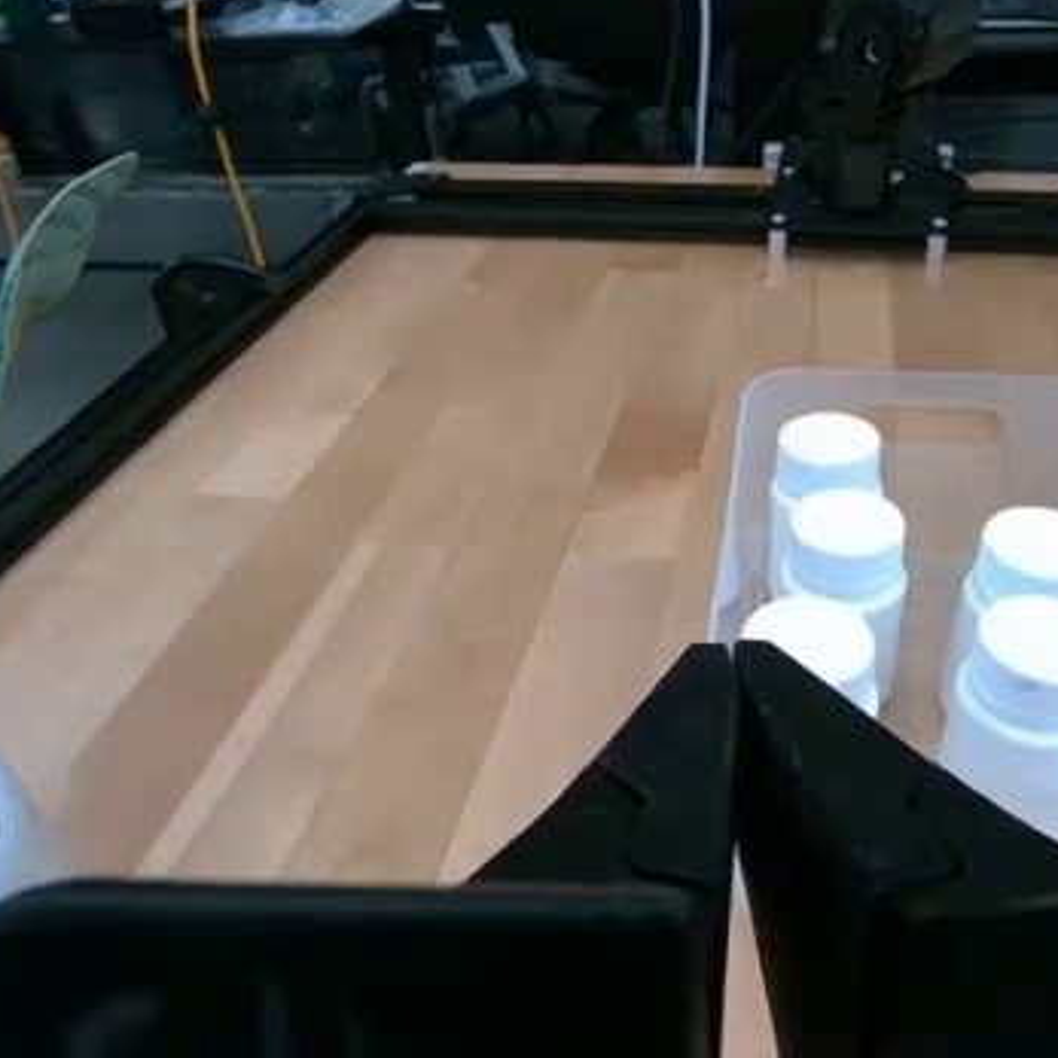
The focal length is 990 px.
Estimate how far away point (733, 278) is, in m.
0.66
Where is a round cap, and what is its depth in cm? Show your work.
Location: (827, 443)
Endpoints: (779, 454), (879, 454)
Size in the image = 879 - 779 = 100 px
True size ≈ 3.5 cm
Distance from the camera = focal length × true size / size in the image = 990 × 3.5 / 100 = 34.6 cm
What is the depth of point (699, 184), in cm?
75.4
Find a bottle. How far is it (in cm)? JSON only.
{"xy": [1038, 672], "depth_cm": 25.4}
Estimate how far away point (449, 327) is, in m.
0.62
